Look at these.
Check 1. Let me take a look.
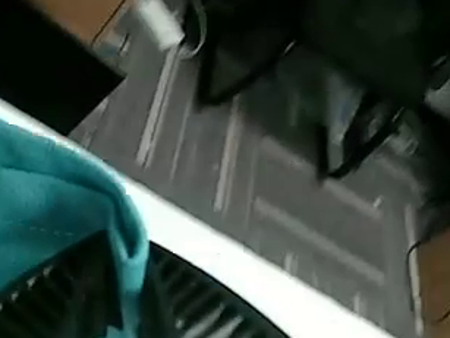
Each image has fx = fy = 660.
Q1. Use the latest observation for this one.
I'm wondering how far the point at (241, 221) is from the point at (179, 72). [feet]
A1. The vector from the point at (179, 72) to the point at (241, 221) has a length of 1.5ft.

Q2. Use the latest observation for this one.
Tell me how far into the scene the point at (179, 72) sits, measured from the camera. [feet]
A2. Along the camera's viewing axis, the point at (179, 72) is 5.9ft out.

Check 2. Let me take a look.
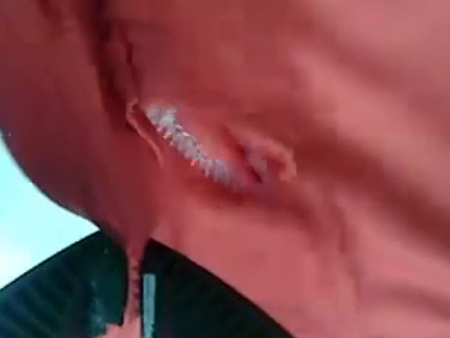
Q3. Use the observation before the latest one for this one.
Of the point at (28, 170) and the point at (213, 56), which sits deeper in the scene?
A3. For the point at (28, 170) versus the point at (213, 56), the deeper object is the point at (213, 56).

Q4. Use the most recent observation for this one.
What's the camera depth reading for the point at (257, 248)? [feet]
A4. The range from the camera to the point at (257, 248) is 0.6ft.

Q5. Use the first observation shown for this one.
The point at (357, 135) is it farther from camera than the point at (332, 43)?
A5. Yep

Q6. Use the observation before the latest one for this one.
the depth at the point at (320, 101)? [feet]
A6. Seen from the camera, the point at (320, 101) lies at a depth of 7.1ft.

